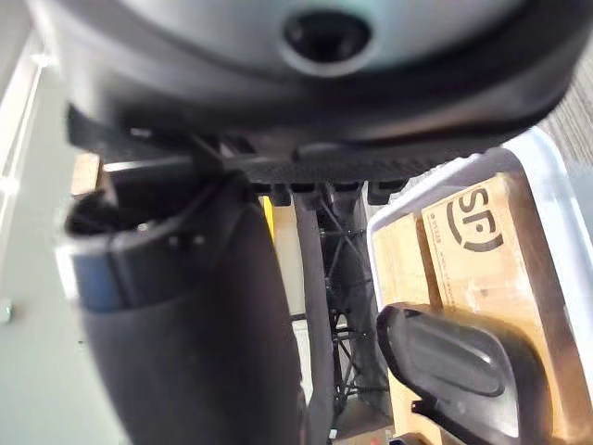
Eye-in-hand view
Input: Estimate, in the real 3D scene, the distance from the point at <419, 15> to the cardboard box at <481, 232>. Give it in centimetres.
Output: 34.2cm
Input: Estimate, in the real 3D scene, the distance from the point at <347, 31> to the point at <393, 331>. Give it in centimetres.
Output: 48.8cm
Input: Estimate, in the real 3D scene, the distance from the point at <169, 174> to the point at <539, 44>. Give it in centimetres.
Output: 7.1cm
